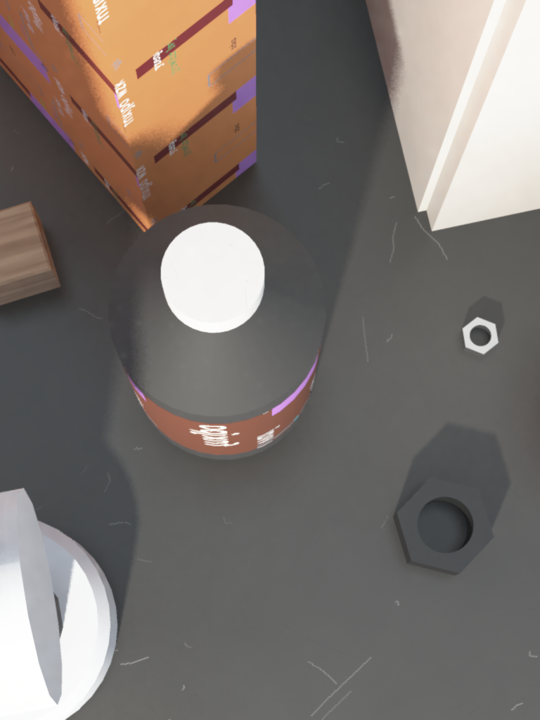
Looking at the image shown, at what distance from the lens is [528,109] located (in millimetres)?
473

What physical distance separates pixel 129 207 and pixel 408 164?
0.367ft

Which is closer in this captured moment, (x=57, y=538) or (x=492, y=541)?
(x=57, y=538)

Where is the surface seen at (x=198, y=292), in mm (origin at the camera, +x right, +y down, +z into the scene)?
(-21, -20, 433)

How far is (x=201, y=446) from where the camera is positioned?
547mm

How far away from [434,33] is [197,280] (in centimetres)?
12.7

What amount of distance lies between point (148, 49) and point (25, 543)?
0.467 feet

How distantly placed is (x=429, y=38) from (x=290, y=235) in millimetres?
84

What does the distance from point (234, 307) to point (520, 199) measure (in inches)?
7.36

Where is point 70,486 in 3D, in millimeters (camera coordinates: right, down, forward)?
(-76, 48, 575)

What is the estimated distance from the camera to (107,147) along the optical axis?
52.1 cm

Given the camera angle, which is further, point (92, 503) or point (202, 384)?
point (92, 503)

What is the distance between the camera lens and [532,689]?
0.562 metres

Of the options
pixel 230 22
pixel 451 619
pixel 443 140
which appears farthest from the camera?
pixel 451 619

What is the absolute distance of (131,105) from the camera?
1.480 feet

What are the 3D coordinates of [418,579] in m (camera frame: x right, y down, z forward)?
(0.056, 0.083, 0.569)

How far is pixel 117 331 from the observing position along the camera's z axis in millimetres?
475

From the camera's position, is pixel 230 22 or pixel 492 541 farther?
pixel 492 541

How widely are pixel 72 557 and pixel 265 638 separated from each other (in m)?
0.082

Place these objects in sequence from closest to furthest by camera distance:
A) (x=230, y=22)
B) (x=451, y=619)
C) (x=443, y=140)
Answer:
(x=230, y=22), (x=443, y=140), (x=451, y=619)

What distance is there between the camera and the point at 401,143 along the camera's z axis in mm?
603

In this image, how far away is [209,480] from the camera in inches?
22.67

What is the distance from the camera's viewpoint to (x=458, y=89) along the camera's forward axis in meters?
0.473
